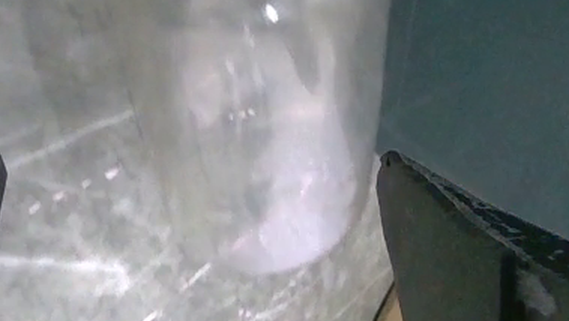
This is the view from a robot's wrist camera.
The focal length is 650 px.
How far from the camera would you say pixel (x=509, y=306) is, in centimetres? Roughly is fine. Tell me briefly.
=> The range from the camera to pixel (x=509, y=306) is 9 cm.
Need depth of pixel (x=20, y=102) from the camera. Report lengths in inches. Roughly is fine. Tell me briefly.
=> Along the camera's viewing axis, pixel (x=20, y=102) is 7 in out.
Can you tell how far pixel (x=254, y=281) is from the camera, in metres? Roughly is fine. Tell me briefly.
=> Relative to the camera, pixel (x=254, y=281) sits at a depth of 0.36 m.
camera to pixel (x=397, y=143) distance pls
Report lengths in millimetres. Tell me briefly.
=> Looking through the camera, pixel (x=397, y=143) is about 327 mm away.
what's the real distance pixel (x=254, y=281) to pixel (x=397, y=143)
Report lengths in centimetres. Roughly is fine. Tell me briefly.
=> The distance from pixel (x=254, y=281) to pixel (x=397, y=143) is 11 cm.
